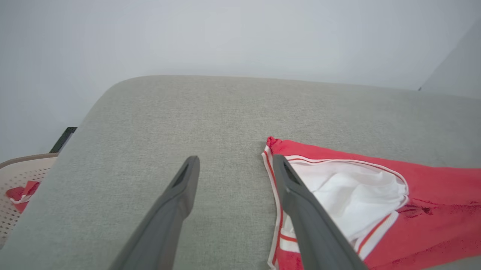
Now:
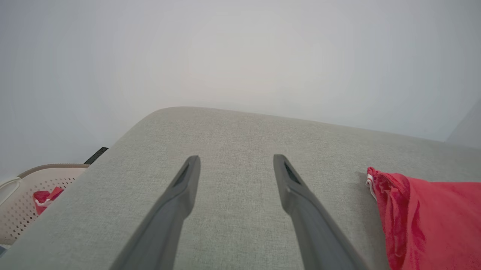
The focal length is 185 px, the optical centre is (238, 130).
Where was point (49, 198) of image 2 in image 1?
[24, 194]
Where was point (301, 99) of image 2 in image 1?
[277, 53]
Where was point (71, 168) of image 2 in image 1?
[38, 158]
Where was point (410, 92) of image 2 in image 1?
[390, 38]
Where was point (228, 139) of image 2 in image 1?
[199, 117]
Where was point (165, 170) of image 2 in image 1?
[133, 165]
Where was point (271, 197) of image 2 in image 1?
[248, 180]
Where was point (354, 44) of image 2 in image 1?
out of view
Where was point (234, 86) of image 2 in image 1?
[201, 45]
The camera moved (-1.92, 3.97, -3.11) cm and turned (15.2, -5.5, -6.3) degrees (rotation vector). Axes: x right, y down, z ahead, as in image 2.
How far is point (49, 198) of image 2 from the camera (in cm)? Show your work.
Same point in image 1: (24, 194)
Lens distortion: too large to triangulate
Estimated depth ≈ 50.7 cm
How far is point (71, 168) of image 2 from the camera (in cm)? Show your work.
Same point in image 1: (38, 158)
Lens distortion: too large to triangulate
Estimated depth ≈ 57.1 cm
